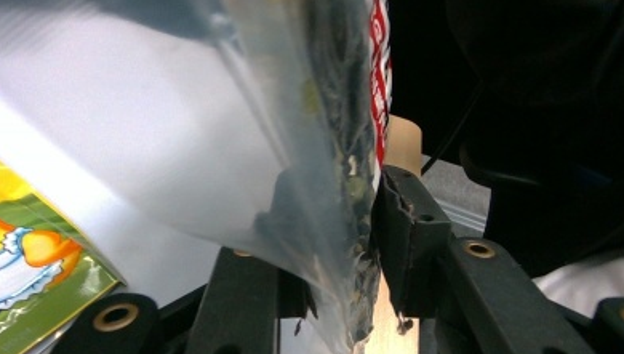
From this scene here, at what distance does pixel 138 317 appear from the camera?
2.21 inches

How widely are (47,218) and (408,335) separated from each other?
0.245m

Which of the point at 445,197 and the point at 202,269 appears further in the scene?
the point at 445,197

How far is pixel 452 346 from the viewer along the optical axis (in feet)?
0.220

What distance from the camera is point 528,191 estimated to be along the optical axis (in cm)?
35.6

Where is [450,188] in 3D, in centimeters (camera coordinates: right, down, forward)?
(57.9, 4.7, 144.7)

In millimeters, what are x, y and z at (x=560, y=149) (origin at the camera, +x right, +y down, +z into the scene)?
(256, -28, 355)

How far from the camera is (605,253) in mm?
296

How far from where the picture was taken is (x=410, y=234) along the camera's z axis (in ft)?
0.246

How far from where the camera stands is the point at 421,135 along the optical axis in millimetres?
508

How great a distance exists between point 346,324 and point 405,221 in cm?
2.7

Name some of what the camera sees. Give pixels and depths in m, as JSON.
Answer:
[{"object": "yellow sachet", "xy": [23, 263], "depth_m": 0.183}]

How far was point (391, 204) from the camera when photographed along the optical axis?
0.277 feet

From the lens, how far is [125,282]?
203 millimetres

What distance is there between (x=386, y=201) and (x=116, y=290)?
187 mm

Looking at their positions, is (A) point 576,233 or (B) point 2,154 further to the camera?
(A) point 576,233

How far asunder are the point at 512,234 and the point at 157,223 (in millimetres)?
361
